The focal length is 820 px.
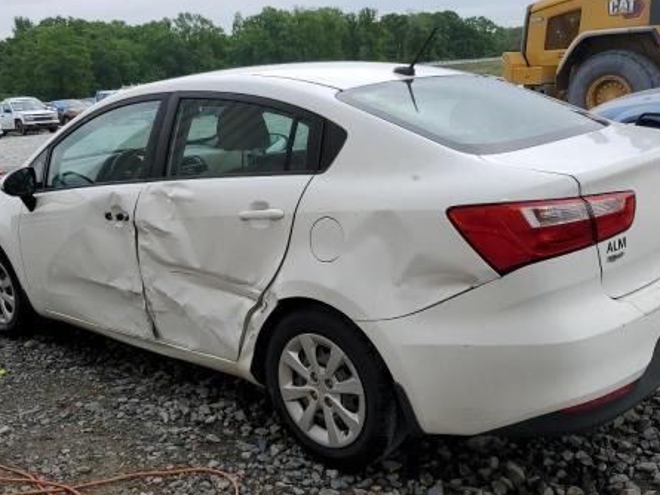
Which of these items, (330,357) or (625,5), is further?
(625,5)

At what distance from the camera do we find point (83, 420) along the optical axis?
13.1ft

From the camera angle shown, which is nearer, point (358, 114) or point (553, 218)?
point (553, 218)

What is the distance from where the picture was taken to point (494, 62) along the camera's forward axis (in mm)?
14215

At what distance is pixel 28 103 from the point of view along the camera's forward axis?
113 feet

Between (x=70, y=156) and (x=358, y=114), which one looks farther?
(x=70, y=156)

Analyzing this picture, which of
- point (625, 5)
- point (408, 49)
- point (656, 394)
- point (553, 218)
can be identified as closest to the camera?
point (553, 218)

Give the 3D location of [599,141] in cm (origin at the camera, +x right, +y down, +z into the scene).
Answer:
(108, -42, 330)

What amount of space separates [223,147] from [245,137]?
137 millimetres

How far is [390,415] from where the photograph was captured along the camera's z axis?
306 cm

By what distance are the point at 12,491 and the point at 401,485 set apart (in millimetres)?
1601

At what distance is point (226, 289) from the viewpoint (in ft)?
11.6

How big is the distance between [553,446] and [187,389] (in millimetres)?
1868

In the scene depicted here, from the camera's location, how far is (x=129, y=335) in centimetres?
414

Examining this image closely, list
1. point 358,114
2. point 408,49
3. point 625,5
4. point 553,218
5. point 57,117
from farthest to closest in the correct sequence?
point 57,117, point 625,5, point 408,49, point 358,114, point 553,218

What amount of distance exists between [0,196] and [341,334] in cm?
290

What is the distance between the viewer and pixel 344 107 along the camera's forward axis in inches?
128

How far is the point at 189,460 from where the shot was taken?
138 inches

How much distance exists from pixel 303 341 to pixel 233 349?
450mm

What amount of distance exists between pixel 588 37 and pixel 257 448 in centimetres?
984

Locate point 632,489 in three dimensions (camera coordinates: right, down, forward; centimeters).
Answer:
(113, 91, 305)

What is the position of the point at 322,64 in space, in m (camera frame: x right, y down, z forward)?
(-0.04, -0.90, 4.03)

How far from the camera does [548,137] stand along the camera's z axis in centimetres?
329
